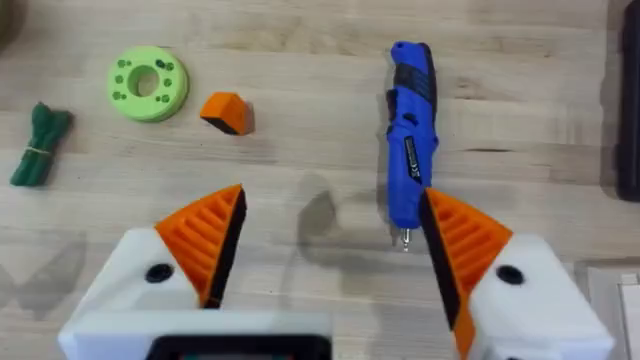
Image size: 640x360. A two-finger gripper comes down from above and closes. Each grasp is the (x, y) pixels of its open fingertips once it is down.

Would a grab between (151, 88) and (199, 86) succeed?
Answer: Yes

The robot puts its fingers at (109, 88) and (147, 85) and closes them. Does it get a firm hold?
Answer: Yes

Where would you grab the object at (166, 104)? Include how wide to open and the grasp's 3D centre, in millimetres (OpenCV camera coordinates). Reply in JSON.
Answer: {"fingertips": [[152, 85], [177, 49]], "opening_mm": 53, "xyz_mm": [-190, -128, 437]}

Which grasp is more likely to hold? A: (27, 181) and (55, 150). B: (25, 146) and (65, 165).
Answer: B

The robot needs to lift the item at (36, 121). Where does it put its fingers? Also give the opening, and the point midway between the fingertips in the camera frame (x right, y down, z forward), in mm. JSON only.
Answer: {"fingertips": [[29, 121], [82, 131]], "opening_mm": 67, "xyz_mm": [-319, -57, 434]}

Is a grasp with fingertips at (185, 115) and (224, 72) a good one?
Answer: No

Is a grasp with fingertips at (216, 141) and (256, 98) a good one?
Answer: No

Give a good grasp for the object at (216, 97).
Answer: [[205, 132], [243, 87]]

